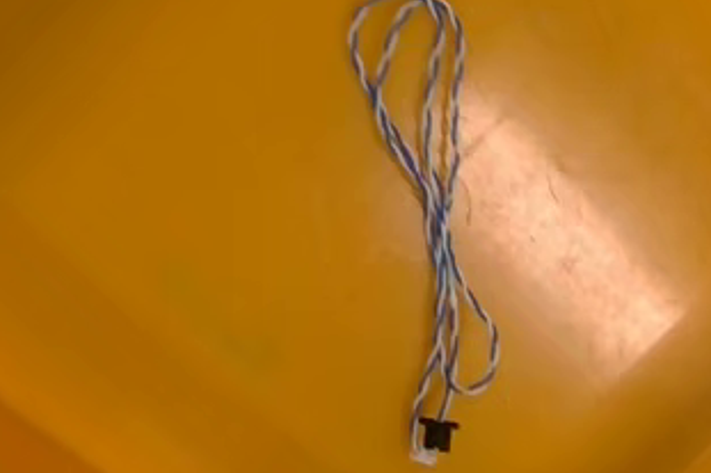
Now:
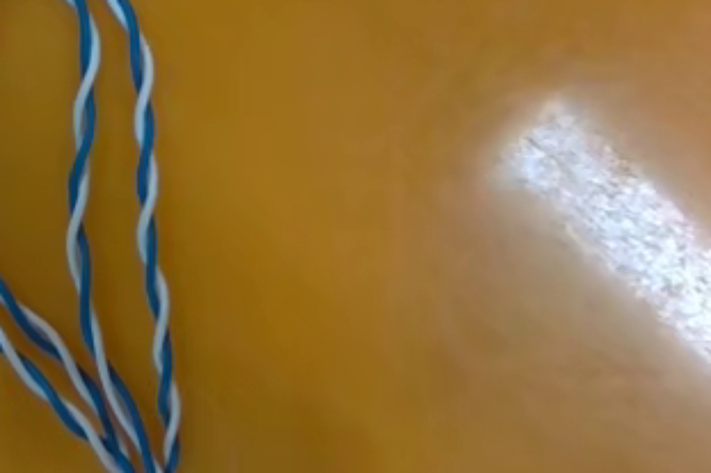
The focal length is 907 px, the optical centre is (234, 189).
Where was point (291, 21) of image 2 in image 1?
[514, 31]
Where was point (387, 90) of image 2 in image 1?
[546, 59]
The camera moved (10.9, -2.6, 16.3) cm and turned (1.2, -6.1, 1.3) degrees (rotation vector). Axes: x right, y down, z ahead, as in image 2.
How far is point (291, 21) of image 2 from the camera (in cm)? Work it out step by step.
Same point in image 1: (514, 31)
Lens distortion: small
Without the rotation = (514, 31) rotated by (-1.2, 6.1, -1.3) degrees = (619, 37)
Shift in x = 619 - 291 = 328 px
Pixels from centre = 619 - 234 = 385 px
Depth = (focal length * move right - pixels from centre * move ahead) / shift = (907 * 10.9 - 385 * 16.3) / 328 = (9886.3 - 6275.5) / 328 = 3610.8 / 328 = 11.0 cm
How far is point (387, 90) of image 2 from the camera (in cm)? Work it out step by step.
Same point in image 1: (546, 59)
Lens distortion: small
Without the rotation = (546, 59) rotated by (-1.2, 6.1, -1.3) degrees = (654, 65)
Shift in x = 654 - 387 = 267 px
Pixels from centre = 654 - 234 = 420 px
Depth = (focal length * move right - pixels from centre * move ahead) / shift = (907 * 10.9 - 420 * 16.3) / 267 = (9886.3 - 6846) / 267 = 3040.3 / 267 = 11.4 cm
